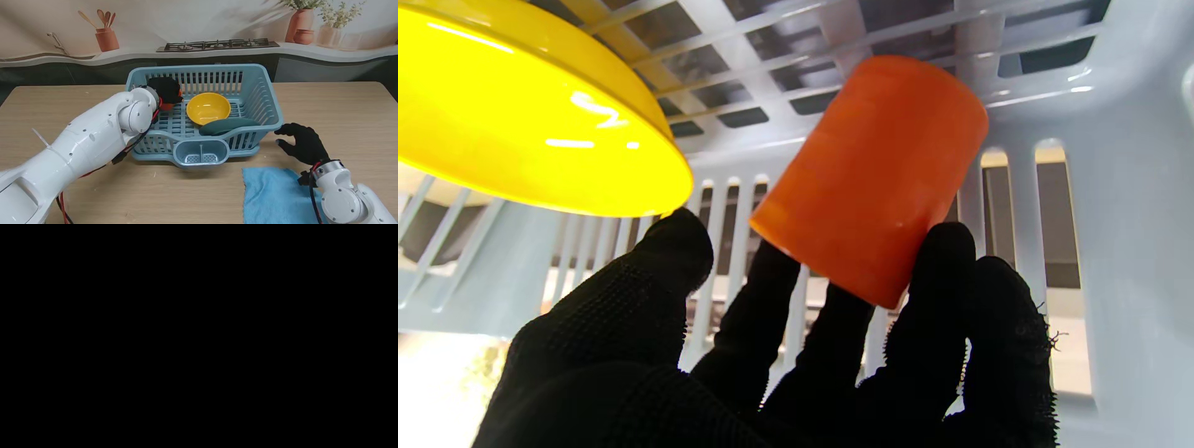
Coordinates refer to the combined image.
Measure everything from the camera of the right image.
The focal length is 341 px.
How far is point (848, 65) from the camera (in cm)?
14.3
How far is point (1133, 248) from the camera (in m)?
0.12
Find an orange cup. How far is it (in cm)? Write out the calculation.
Location: (873, 176)
Opposite edges: (810, 134), (948, 210)
Span in the image = sqrt((948 - 810)^2 + (210 - 134)^2) = 158 px
Actual span: about 5.4 cm
Distance = focal length * actual span / span in the image = 341 * 5.4 / 158 = 11.7 cm
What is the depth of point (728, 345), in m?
0.12
